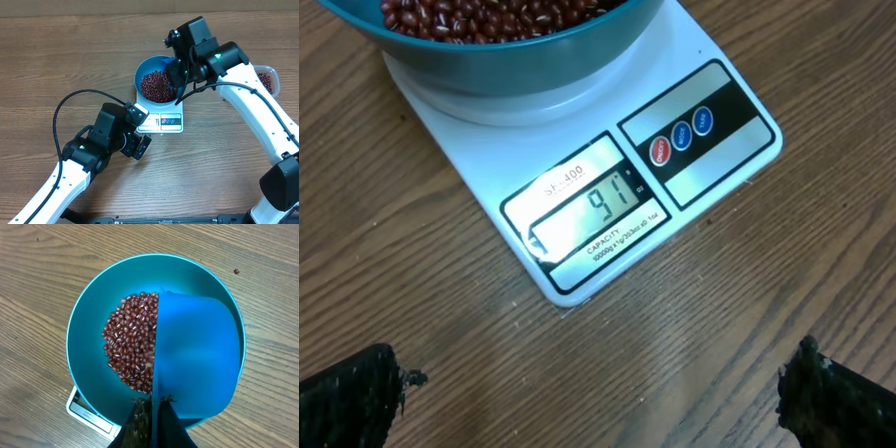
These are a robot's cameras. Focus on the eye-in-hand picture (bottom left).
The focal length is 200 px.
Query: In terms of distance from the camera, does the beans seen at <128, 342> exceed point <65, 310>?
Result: No
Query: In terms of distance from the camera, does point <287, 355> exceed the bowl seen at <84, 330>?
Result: Yes
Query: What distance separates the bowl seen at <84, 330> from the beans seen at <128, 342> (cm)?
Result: 5
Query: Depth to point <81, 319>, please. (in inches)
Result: 8
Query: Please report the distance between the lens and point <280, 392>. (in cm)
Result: 25
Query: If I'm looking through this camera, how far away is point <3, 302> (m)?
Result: 0.33
